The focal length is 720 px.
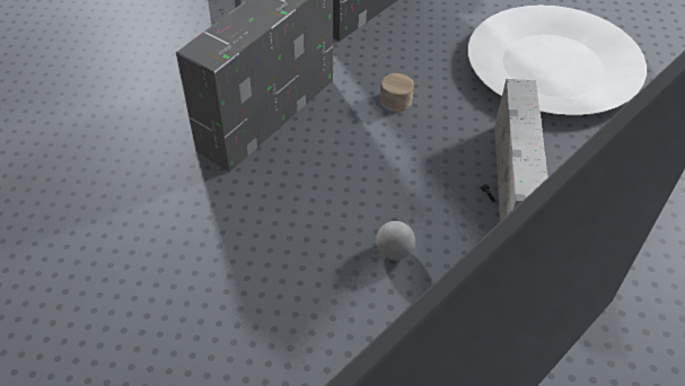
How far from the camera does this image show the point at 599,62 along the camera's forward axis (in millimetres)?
1031

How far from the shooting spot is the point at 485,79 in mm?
984

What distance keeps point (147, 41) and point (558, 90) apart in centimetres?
59.8

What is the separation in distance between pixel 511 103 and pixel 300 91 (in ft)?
0.885

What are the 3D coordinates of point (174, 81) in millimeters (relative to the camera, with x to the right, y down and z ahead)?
(-240, -159, 1005)

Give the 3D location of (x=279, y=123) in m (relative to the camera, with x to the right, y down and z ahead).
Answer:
(-0.083, -0.092, 0.940)

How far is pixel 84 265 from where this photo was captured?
80.0 cm

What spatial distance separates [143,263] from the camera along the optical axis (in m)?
0.804

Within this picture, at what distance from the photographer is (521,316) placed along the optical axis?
39.5cm

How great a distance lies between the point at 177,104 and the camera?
3.199ft

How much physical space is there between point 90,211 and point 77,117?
0.174m

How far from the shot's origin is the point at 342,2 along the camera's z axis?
3.337 ft

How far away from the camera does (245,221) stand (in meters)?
0.845
